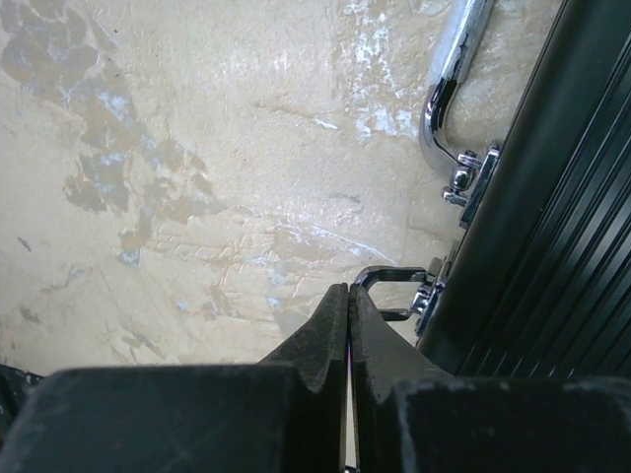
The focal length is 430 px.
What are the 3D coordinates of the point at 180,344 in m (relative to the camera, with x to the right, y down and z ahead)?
(-0.095, 0.077, 0.313)

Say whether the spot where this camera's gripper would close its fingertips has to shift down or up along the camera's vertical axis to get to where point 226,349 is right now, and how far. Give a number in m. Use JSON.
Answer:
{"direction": "down", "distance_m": 0.048}

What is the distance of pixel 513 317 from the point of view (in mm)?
126

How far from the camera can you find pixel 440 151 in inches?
6.57

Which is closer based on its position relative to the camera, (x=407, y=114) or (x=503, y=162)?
(x=503, y=162)

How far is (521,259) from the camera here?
119 mm

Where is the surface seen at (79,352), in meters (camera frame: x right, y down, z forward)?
(-0.200, 0.099, 0.378)

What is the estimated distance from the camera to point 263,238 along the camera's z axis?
244mm

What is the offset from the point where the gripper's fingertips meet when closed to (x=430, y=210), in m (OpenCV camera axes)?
(0.042, -0.040, 0.046)

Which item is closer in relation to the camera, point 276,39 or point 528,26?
point 528,26

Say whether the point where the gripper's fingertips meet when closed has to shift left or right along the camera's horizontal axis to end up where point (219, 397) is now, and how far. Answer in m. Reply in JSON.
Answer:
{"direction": "left", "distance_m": 0.018}

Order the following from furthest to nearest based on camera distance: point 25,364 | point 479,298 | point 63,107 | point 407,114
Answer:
1. point 25,364
2. point 63,107
3. point 407,114
4. point 479,298

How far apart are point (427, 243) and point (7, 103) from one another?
0.934ft

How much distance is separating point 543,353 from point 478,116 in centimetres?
9.5

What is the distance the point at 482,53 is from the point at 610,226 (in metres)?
0.088

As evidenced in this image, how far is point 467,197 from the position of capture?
15.4cm

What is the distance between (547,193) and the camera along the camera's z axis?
0.109 meters

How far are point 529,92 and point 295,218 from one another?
13.9 cm

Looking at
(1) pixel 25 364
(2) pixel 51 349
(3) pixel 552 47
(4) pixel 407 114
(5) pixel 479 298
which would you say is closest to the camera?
(3) pixel 552 47

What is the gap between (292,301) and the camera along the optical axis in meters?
0.251

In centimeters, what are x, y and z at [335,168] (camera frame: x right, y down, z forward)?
(1.0, -3.3, 20.8)

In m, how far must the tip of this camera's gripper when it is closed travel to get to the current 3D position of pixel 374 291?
0.079

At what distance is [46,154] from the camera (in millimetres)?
298

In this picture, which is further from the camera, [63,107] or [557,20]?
[63,107]

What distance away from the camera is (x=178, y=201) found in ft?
0.858

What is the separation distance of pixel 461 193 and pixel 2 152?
1.050ft

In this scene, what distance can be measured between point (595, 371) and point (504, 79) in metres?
0.110
